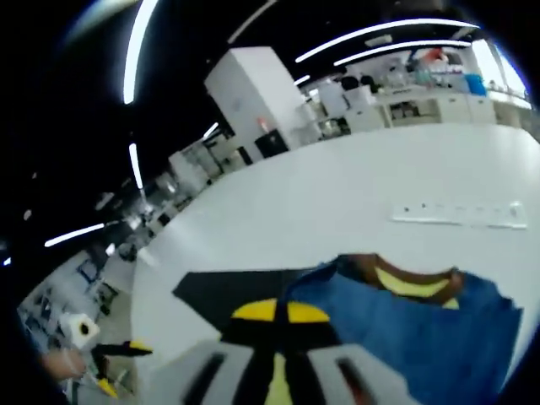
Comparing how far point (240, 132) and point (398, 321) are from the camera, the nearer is point (398, 321).
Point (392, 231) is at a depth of 9.1 in.
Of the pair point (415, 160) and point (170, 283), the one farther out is point (170, 283).
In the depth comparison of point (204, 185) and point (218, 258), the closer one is point (218, 258).
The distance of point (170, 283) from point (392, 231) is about 22.5 in.
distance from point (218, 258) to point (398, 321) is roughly 15.9 in
